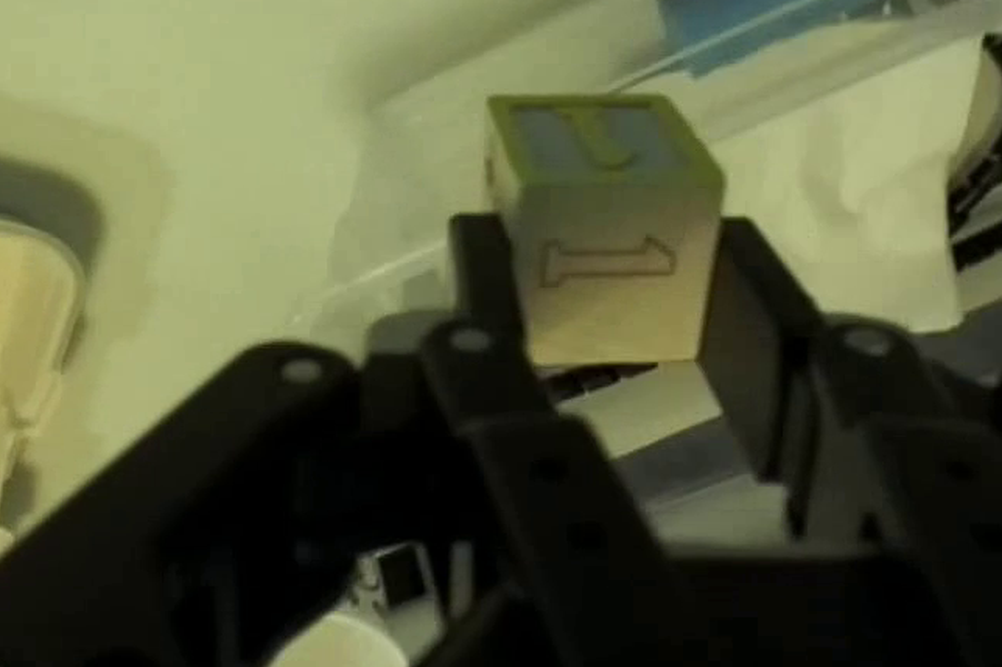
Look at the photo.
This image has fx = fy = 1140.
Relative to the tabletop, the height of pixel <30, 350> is 2.1 cm.
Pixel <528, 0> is 0.0 cm above the tabletop.
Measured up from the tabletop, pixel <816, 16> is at 5.8 cm.
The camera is 32.2 cm above the tabletop.
